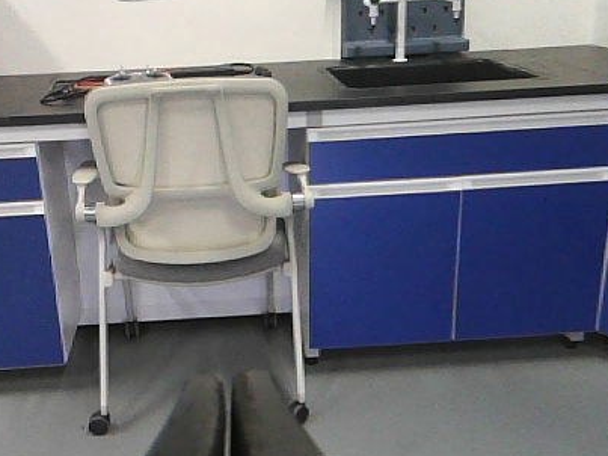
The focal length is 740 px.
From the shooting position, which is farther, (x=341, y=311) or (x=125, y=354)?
(x=125, y=354)

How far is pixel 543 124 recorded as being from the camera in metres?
1.883

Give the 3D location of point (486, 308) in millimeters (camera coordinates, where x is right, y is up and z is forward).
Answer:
(483, -216, 2048)

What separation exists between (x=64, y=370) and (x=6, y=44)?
1.042 m

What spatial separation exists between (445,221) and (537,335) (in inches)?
17.51

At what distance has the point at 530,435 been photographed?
1.783m

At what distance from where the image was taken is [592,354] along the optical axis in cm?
215.3

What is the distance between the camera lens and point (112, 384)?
197.4 cm

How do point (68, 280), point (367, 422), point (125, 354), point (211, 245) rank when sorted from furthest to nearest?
1. point (125, 354)
2. point (68, 280)
3. point (367, 422)
4. point (211, 245)

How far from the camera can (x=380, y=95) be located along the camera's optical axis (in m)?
1.808

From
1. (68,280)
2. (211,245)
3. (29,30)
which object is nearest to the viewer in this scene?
(211,245)

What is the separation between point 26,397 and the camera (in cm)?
190.2

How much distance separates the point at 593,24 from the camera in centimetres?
255.0

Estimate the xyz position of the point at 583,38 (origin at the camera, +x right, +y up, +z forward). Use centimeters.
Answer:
(90.9, 62.2, 257.5)

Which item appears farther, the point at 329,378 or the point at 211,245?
the point at 329,378

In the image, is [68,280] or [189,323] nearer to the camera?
[68,280]

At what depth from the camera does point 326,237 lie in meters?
1.902

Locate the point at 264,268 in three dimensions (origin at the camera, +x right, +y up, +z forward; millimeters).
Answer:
(-93, -95, 1771)

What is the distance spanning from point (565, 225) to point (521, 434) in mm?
550

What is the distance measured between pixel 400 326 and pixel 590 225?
0.544 meters

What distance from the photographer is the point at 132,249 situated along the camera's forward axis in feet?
5.504

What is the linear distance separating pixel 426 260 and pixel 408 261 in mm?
47

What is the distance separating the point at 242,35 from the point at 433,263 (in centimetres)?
98.1
